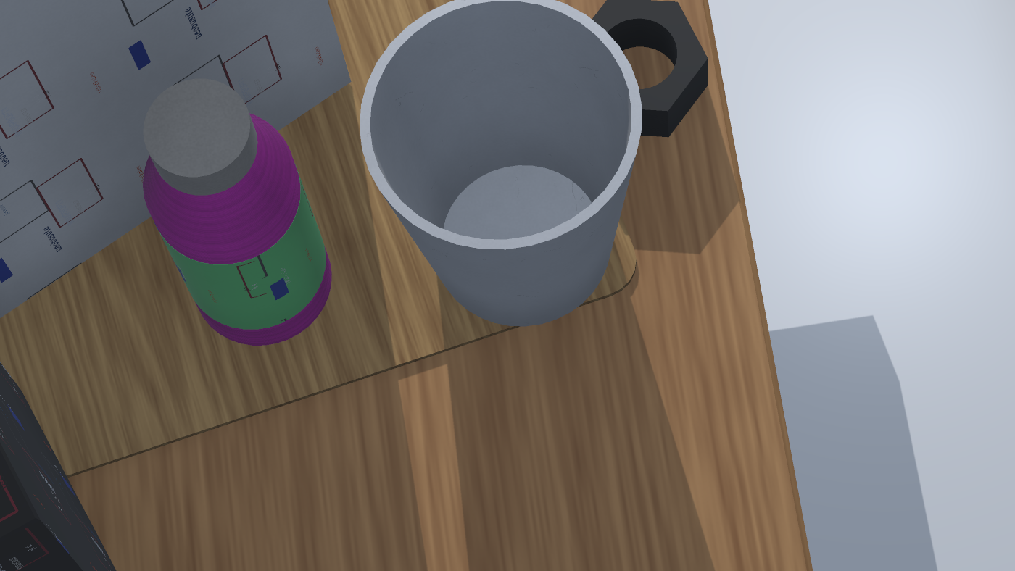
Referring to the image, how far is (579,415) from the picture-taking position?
2.728ft

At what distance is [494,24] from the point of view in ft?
2.579

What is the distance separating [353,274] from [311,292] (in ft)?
0.084

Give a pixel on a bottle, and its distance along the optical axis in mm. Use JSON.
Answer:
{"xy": [233, 214], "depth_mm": 760}

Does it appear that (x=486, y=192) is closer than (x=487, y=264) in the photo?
No

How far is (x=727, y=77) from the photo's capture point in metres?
1.624

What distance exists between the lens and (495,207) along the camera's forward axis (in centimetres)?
85.2

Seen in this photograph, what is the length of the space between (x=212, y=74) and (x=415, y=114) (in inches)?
2.53

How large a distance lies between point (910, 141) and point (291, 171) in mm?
881

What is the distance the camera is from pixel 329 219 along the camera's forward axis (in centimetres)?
85.9

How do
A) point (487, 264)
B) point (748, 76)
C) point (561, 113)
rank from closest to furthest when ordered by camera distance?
point (487, 264) → point (561, 113) → point (748, 76)

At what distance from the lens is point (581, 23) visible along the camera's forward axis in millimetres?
771

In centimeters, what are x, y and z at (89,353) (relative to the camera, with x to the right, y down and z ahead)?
(-13.2, 2.1, 84.8)

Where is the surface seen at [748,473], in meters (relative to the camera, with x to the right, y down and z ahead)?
(0.074, 0.058, 0.821)

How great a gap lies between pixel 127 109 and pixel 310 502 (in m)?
0.133

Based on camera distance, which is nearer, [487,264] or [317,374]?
[487,264]

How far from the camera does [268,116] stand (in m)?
0.858

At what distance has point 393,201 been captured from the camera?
0.755 m
